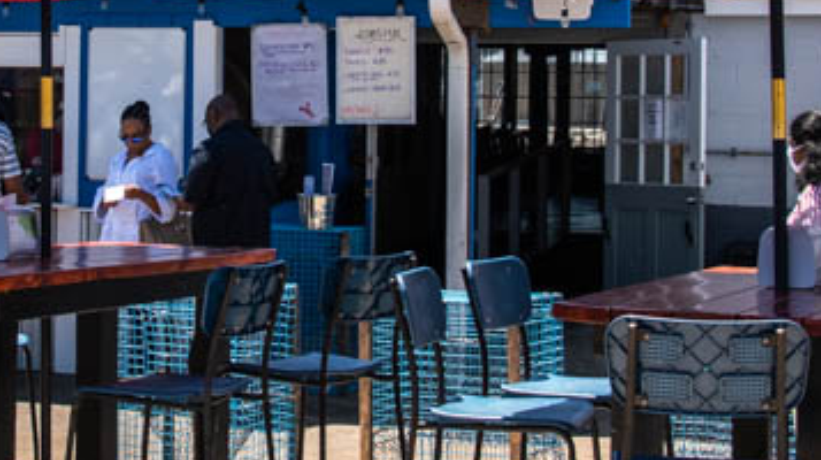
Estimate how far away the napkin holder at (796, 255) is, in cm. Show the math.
Edge pixels: (792, 227), (793, 289)
Physical size: about 19.5 cm
Size in pixels = sqrt((793 - 792)^2 + (289 - 227)^2) = 62 px
Focal length: about 1930 px
Depth = focal length * physical size / size in pixels = 1930 * 19.5 / 62 = 607.0 cm
